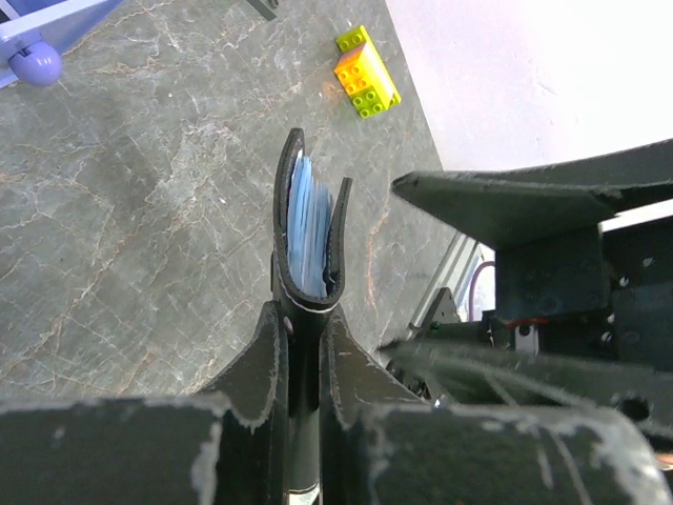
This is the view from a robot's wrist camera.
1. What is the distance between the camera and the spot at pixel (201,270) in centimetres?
28.3
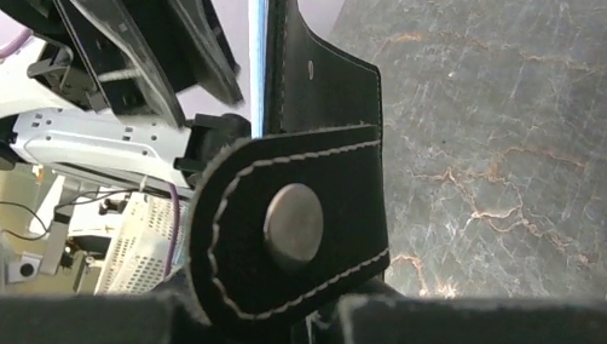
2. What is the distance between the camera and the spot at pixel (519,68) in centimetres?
32.0
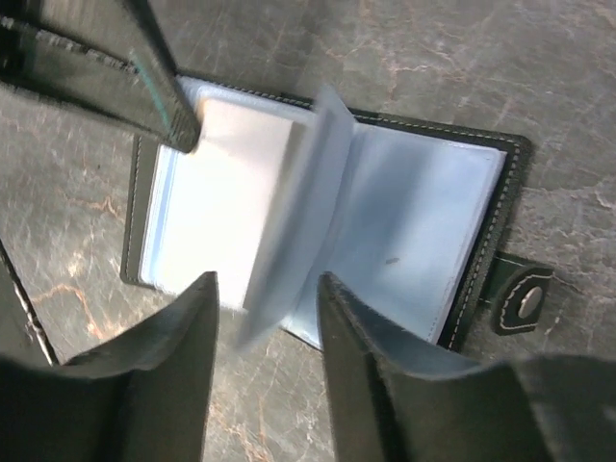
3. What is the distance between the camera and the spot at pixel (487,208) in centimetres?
15.8
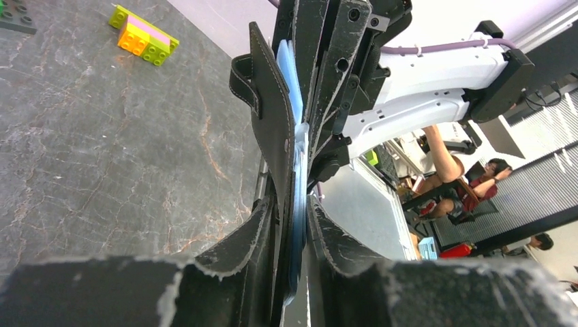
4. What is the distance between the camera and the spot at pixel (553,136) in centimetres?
379.0
